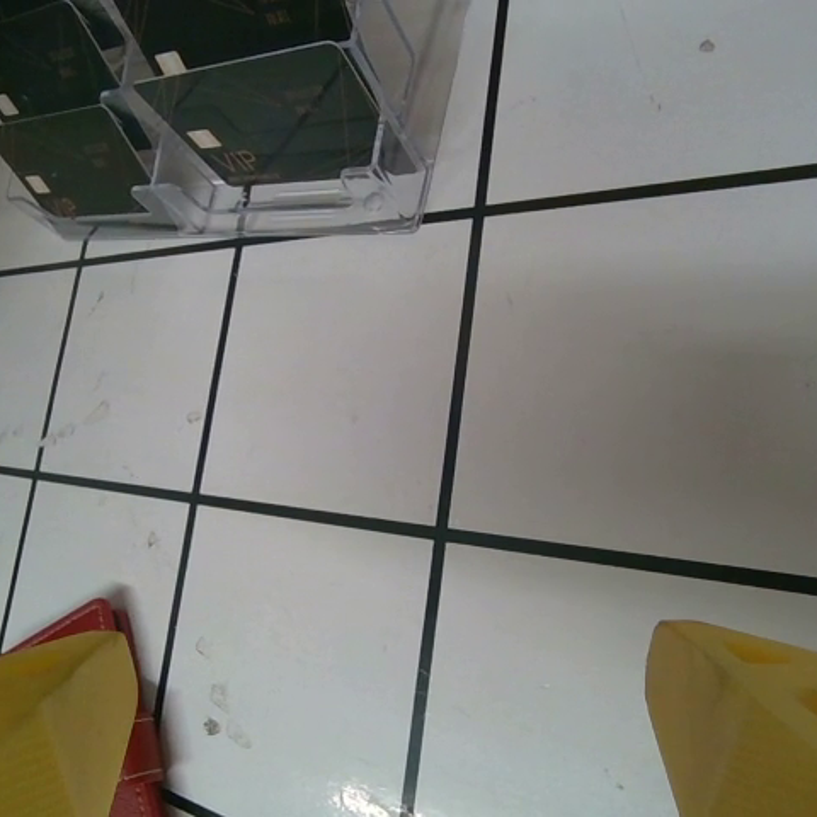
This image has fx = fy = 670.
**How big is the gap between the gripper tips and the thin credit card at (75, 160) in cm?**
roughly 24.8cm

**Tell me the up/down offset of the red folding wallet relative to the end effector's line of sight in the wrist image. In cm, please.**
down: 13.1cm

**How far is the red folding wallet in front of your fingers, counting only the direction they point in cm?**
roughly 7.7cm

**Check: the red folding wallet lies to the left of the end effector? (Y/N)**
Y

